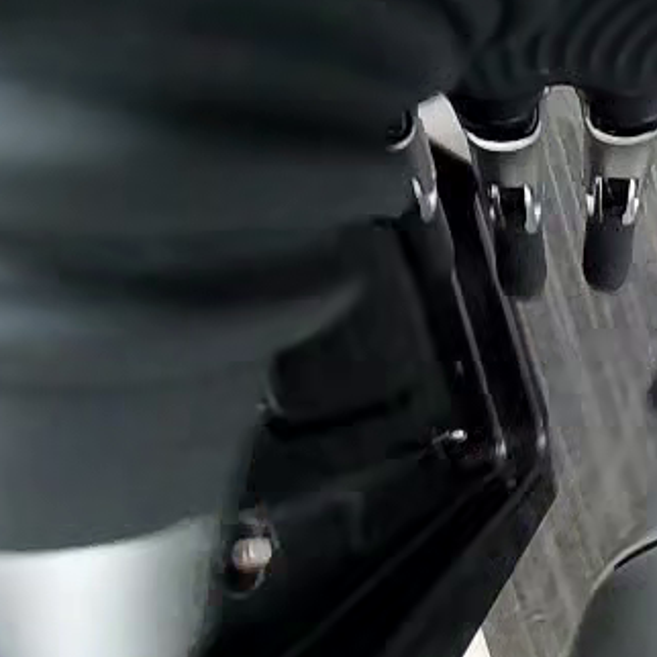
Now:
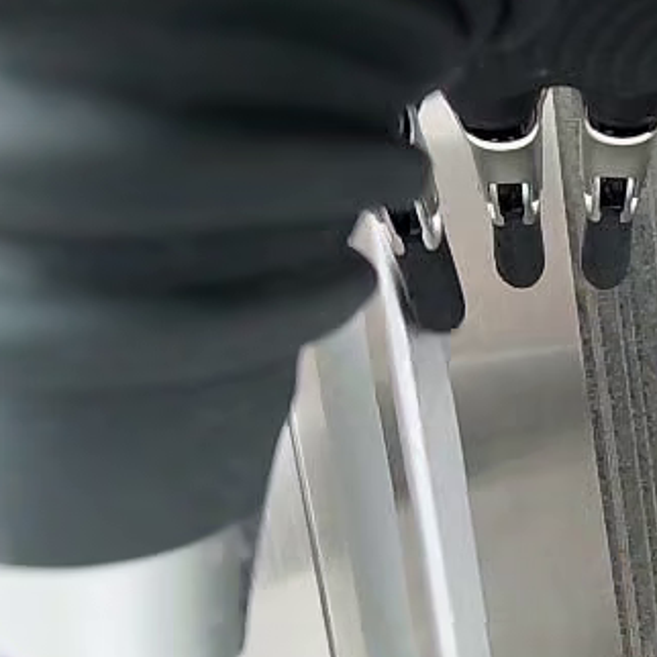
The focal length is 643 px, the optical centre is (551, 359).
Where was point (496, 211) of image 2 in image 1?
on the gripper
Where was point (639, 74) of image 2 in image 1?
on the gripper
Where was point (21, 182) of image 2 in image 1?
on the gripper
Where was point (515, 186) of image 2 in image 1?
on the gripper
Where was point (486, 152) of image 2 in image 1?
on the gripper
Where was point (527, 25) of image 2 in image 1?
on the gripper
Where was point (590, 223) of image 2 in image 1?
on the gripper
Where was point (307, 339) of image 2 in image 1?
on the gripper
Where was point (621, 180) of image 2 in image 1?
on the gripper
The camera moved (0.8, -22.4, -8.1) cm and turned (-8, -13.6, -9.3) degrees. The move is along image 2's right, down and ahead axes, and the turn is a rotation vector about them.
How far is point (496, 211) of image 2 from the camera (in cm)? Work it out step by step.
Match in image 1: it moves with the camera, so can't triangulate
Depth ≈ 16.4 cm
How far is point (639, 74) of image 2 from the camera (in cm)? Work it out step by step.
Match in image 1: it moves with the camera, so can't triangulate
Depth ≈ 8.7 cm
